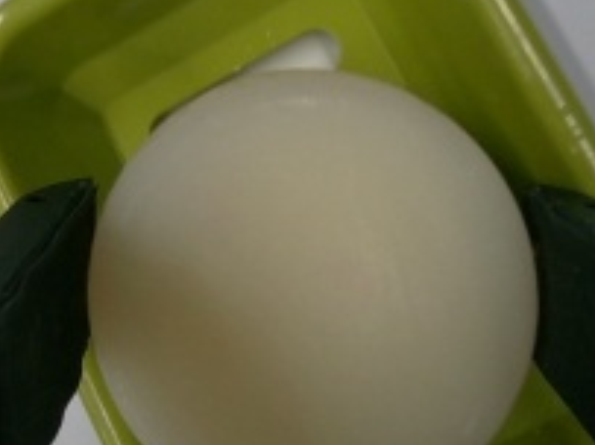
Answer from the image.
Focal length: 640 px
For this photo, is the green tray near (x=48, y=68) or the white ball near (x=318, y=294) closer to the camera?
the white ball

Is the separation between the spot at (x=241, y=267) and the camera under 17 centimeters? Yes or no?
yes

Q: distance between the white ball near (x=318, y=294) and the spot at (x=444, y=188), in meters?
0.019 meters

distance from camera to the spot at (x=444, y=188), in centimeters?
7.5 centimeters

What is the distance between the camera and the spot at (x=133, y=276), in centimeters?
7.6 centimeters

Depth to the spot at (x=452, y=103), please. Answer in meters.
0.121 meters

